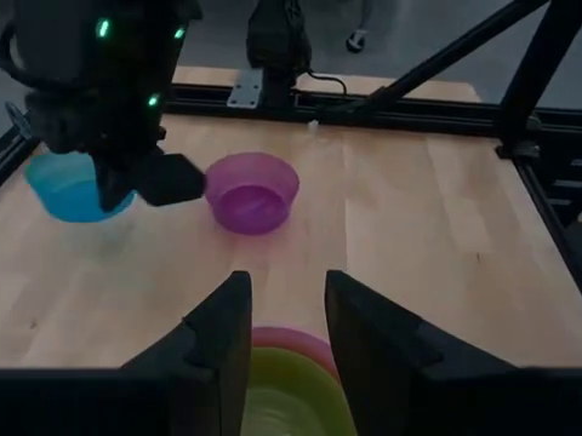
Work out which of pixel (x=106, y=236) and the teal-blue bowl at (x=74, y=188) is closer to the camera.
The teal-blue bowl at (x=74, y=188).
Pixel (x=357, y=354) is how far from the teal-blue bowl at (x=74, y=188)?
Around 39.7cm.
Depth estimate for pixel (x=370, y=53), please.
Around 266.1cm.
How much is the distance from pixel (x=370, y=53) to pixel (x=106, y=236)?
Around 257.8cm.
